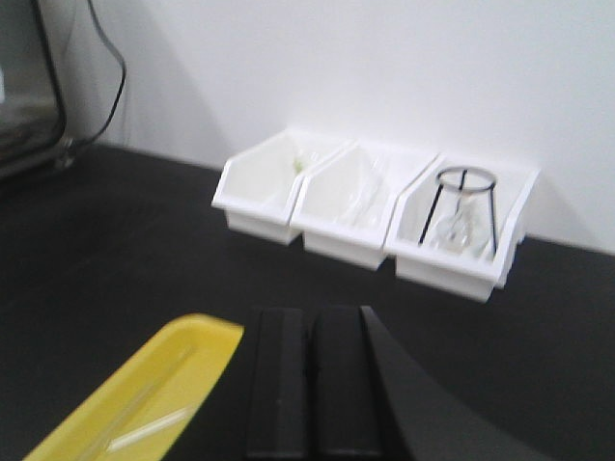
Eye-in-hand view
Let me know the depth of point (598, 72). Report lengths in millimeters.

634

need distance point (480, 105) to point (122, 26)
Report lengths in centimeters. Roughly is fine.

79

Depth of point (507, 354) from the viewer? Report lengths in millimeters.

547

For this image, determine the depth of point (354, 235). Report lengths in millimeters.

676

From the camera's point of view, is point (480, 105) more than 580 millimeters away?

Yes.

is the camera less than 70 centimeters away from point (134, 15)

No.

